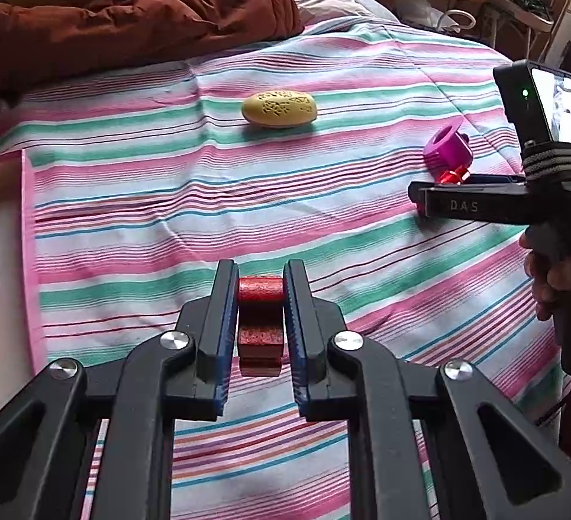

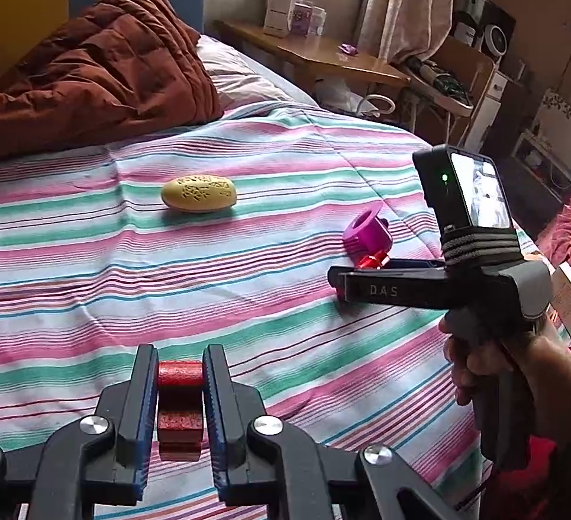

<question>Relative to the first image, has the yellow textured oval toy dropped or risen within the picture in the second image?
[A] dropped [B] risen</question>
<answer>[A] dropped</answer>
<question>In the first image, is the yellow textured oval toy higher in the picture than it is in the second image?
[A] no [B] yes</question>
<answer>[B] yes</answer>
